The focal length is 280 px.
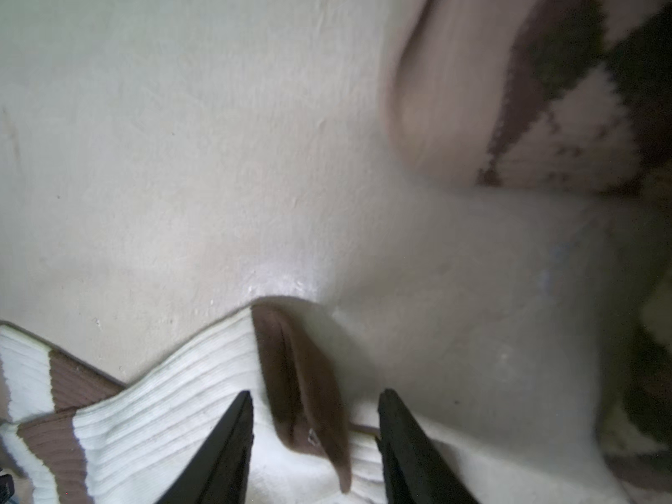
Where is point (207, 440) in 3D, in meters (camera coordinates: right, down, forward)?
(-0.033, 0.045, 0.070)

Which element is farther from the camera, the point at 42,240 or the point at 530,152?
the point at 42,240

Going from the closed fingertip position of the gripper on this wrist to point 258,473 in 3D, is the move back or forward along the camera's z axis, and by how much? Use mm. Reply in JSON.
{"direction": "forward", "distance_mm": 36}

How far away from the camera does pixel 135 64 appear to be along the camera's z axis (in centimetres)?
9.9

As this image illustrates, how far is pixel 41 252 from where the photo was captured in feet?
0.452

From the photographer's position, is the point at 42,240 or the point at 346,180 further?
the point at 42,240

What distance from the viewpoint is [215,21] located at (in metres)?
0.088

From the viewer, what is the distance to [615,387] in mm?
86

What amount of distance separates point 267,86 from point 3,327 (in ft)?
0.725

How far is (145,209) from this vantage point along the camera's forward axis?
0.113 metres

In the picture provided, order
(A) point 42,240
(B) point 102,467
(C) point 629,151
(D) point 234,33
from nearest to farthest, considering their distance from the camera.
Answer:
(C) point 629,151
(D) point 234,33
(A) point 42,240
(B) point 102,467

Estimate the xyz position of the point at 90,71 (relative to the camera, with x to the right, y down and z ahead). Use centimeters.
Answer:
(-9.8, -6.7, 10.5)

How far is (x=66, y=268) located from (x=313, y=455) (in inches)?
5.81

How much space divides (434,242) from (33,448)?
29.6 cm

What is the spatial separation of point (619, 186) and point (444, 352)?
0.060m

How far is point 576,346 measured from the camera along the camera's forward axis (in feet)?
0.281

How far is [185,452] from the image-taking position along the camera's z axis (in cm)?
14.1

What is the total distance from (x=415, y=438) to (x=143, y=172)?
0.128 m

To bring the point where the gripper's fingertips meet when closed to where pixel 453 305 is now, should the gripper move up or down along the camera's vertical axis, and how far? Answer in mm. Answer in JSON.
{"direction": "up", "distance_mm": 34}

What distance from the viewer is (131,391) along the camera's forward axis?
0.143 meters

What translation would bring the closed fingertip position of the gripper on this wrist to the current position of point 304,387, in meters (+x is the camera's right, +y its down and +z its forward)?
(-0.005, -0.004, 0.007)

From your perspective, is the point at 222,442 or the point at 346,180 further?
the point at 346,180

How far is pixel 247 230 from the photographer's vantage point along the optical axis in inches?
4.07

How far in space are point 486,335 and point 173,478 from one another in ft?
0.562

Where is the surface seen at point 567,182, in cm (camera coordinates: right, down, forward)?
(5.5, -1.6, 7.2)

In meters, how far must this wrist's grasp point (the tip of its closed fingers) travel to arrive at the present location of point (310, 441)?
0.021

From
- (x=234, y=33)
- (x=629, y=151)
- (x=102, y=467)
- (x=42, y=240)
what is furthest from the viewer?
(x=102, y=467)
